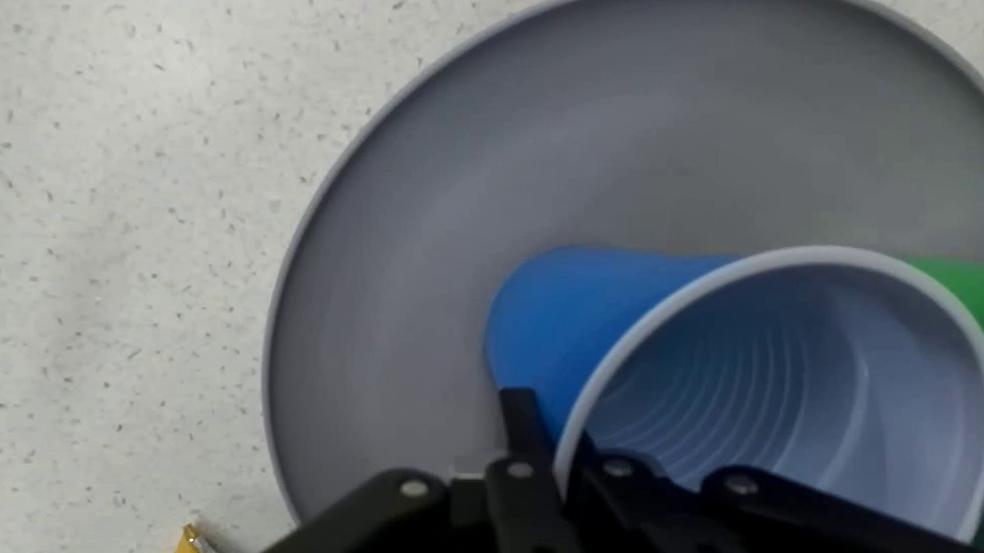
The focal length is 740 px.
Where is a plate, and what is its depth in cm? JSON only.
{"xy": [379, 357], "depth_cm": 26.0}
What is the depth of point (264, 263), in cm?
25.2
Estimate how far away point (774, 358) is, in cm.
19.2
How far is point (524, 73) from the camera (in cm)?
22.2
